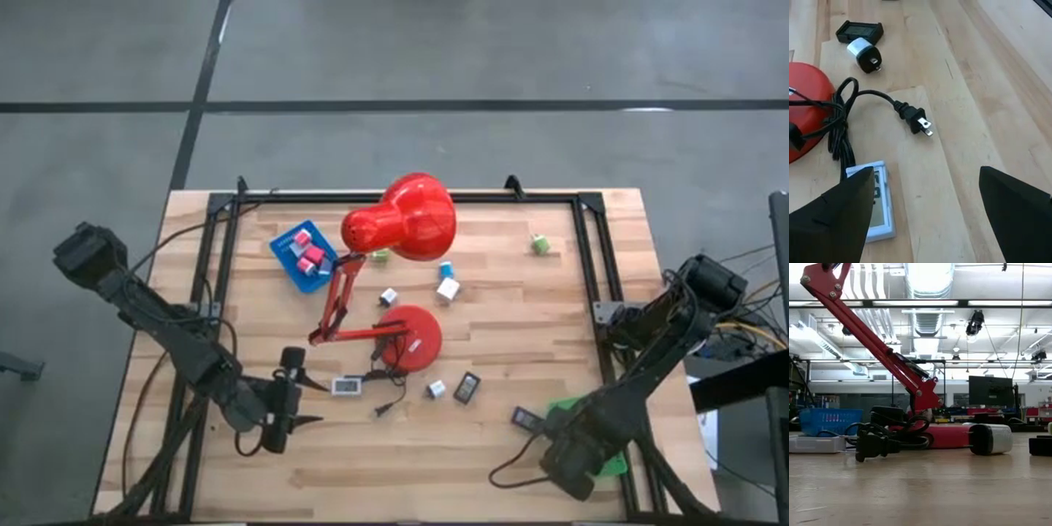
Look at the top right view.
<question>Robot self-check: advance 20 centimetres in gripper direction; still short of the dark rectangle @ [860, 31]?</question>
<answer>yep</answer>
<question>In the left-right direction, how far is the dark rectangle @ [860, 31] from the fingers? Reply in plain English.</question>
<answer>Around 7.8 centimetres left.</answer>
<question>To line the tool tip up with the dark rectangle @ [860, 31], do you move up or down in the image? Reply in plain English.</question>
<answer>Camera frame says up.</answer>
